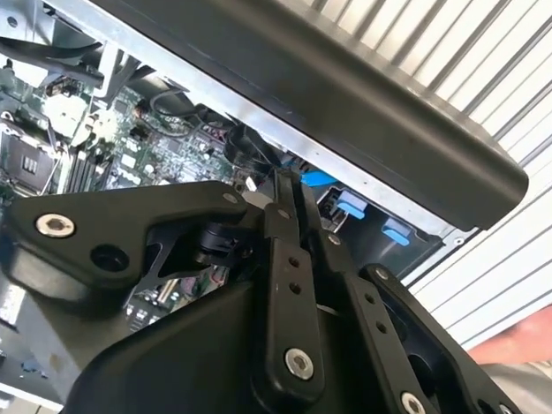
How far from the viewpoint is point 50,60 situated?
195 mm

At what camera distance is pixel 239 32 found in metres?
0.142

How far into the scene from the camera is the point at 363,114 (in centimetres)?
15.3

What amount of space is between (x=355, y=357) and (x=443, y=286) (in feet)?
1.282

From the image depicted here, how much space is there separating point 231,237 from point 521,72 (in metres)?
0.295

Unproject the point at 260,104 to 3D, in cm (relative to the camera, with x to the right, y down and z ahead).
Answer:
(-0.7, -4.6, 15.6)

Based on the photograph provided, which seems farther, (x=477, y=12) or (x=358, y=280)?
(x=477, y=12)

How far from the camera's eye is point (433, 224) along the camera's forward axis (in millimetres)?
179

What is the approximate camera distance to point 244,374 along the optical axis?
0.219ft

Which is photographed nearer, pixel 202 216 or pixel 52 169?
pixel 202 216

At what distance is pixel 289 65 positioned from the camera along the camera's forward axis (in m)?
0.146

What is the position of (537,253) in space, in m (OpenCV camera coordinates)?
(0.282, 0.050, 0.372)

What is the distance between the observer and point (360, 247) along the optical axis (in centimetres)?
27.8

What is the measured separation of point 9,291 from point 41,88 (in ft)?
1.125

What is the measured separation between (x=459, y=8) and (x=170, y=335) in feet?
1.002

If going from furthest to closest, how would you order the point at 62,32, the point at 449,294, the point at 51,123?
the point at 449,294
the point at 51,123
the point at 62,32

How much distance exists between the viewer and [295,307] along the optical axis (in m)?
0.079

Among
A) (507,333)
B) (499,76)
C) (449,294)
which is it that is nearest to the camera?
(499,76)

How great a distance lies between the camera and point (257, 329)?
0.075 meters

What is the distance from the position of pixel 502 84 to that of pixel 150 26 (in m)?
0.278

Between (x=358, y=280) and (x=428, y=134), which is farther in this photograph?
(x=428, y=134)

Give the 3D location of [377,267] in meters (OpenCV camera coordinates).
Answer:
(0.035, 0.021, 0.119)

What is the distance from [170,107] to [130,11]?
0.191 meters
